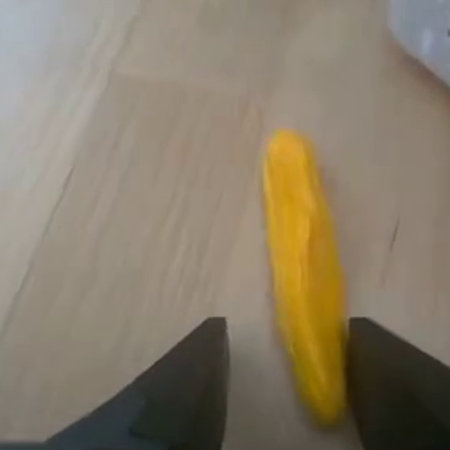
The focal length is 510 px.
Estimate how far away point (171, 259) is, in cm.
11.2
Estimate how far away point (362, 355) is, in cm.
9.5
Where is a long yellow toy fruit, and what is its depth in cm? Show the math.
Pixel: (300, 228)
Edges: (289, 133), (326, 424)
Apparent size = √((326 - 289)² + (424 - 133)²) = 293 px
Real size ≈ 6.2 cm
Distance from the camera = focal length × real size / apparent size = 510 × 6.2 / 293 = 10.8 cm
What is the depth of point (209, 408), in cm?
8.4
